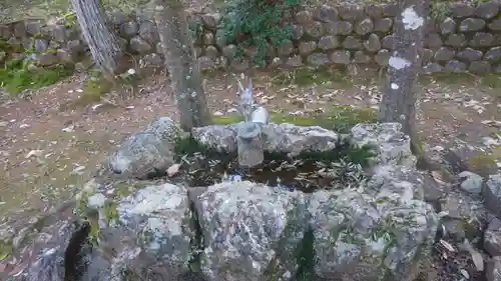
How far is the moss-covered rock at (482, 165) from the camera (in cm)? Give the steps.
Edges: (467, 165), (496, 165)
Actual span ≈ 22.5 cm
Apparent span = 496 - 467 = 29 px
Focal length ≈ 430 px
Depth = focal length × actual span / apparent span = 430 × 22.5 / 29 = 333.6 cm
